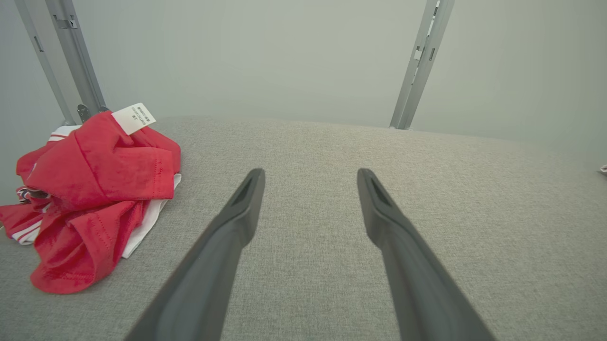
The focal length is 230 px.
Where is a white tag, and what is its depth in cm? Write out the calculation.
Location: (133, 117)
Opposite edges: (128, 107), (139, 129)
Size in pixels = √((139 - 128)² + (129 - 107)²) = 25 px
Real size ≈ 2.5 cm
Distance from the camera = focal length × real size / size in pixels = 230 × 2.5 / 25 = 23.0 cm
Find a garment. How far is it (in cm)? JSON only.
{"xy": [104, 171], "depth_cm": 20.0}
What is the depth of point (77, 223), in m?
0.171
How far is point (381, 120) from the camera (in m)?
0.803
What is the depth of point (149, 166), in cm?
22.9
